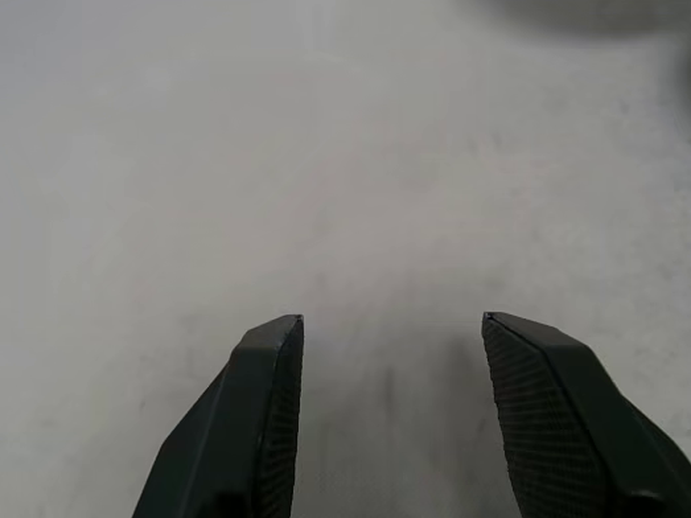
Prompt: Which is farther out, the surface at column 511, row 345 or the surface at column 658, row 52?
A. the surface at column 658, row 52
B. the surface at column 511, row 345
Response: A.

